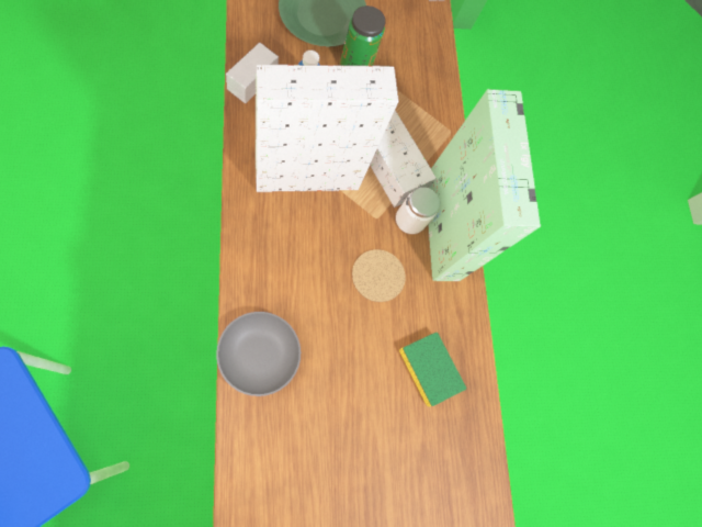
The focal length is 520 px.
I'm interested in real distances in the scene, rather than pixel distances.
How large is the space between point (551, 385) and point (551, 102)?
1235 mm

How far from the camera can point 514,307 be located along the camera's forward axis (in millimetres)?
2068

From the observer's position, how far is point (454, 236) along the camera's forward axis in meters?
0.916

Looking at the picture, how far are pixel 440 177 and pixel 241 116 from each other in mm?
417

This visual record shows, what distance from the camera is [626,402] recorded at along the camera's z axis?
2.038m

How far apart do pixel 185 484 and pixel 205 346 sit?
455 mm

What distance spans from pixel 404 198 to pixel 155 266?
1182mm

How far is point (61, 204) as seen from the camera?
1865 mm

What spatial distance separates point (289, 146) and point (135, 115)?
1.443 metres

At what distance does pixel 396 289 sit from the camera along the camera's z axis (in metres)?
1.000

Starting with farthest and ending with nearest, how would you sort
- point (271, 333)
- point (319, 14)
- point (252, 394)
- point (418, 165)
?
1. point (319, 14)
2. point (418, 165)
3. point (271, 333)
4. point (252, 394)

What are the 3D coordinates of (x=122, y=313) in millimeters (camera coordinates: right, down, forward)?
(-811, 177, 1794)

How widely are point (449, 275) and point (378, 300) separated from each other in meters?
0.138

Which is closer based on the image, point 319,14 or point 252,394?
point 252,394

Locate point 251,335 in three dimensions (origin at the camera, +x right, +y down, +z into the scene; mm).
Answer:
(-178, 129, 925)

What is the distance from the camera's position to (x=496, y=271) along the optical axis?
2.099 meters

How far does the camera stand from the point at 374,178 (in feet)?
3.489

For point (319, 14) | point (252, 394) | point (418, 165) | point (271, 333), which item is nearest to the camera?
point (252, 394)

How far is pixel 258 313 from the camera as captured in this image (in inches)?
35.90

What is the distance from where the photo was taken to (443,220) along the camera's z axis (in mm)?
970

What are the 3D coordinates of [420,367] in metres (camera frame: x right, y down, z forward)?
(0.123, 0.184, 0.940)

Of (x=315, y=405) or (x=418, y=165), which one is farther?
(x=418, y=165)
